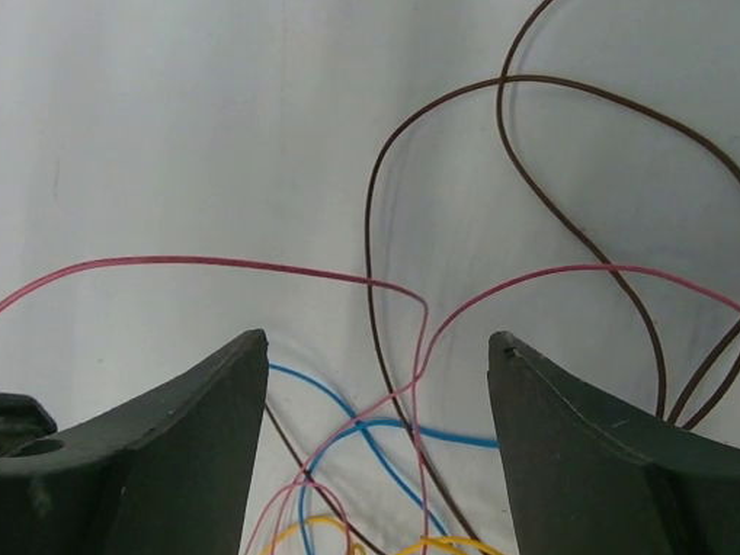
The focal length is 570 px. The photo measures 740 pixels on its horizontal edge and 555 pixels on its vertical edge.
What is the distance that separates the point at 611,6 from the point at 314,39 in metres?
0.118

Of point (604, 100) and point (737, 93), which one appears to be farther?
point (604, 100)

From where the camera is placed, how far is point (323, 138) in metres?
0.230

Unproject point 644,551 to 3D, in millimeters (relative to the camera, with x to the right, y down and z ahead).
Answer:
(31, 31, 62)

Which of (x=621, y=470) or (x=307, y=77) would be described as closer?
(x=621, y=470)

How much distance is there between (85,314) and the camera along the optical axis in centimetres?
34.4

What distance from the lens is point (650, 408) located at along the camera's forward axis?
156mm

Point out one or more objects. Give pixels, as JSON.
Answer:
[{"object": "pink cable", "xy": [186, 260]}, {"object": "brown cable", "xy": [641, 108]}]

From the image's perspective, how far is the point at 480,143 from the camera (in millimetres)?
188

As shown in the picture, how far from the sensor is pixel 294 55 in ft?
0.788

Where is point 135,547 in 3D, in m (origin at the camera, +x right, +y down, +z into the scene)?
(-0.030, 0.035, 0.073)

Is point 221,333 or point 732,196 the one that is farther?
point 221,333

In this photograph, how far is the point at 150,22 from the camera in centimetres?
30.6

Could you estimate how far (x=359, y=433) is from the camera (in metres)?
0.217

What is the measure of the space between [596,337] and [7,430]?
0.488ft

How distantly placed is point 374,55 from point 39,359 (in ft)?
1.016

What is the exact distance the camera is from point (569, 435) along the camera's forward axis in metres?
0.087

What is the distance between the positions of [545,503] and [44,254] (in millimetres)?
375
